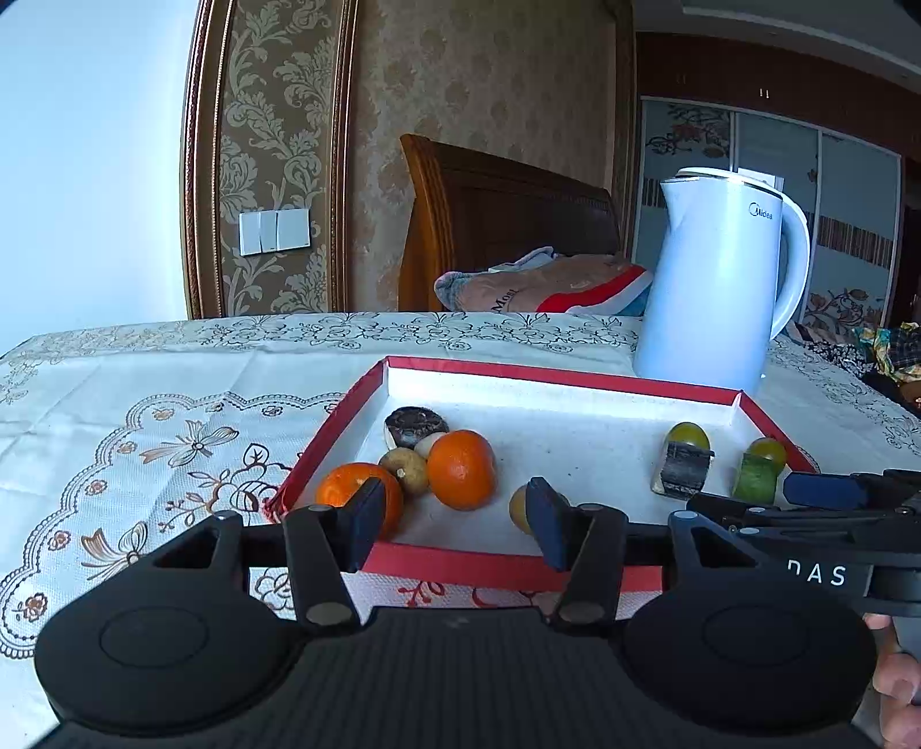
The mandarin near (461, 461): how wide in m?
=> Approx. 0.035 m.
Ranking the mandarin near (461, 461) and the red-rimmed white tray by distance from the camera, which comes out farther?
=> The red-rimmed white tray.
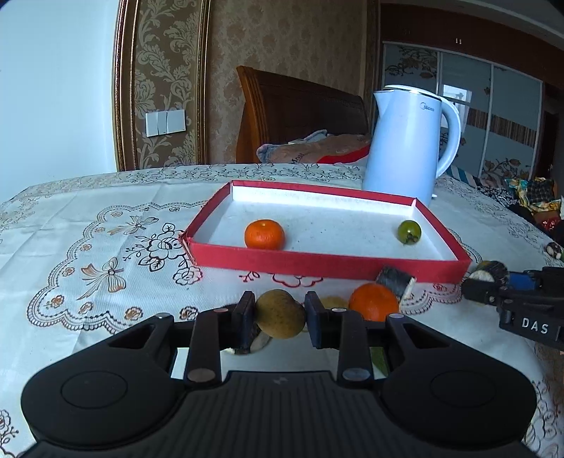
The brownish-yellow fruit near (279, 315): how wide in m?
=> Approx. 0.029 m.
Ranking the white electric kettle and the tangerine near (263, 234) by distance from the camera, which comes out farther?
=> The white electric kettle.
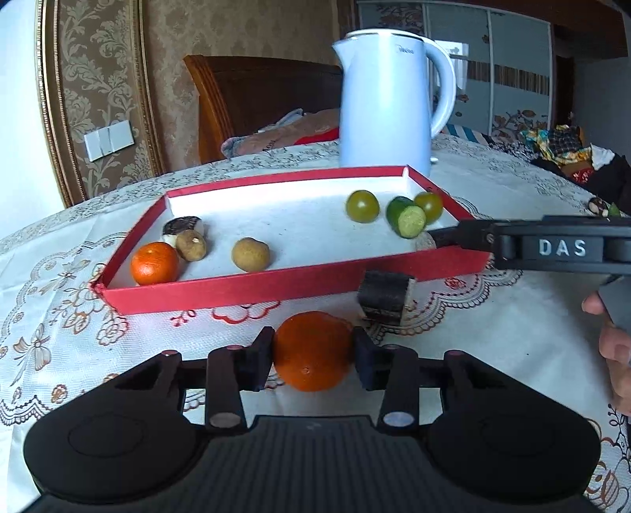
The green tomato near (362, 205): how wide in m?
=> Approx. 0.033 m.
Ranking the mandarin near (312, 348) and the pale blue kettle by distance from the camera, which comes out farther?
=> The pale blue kettle.
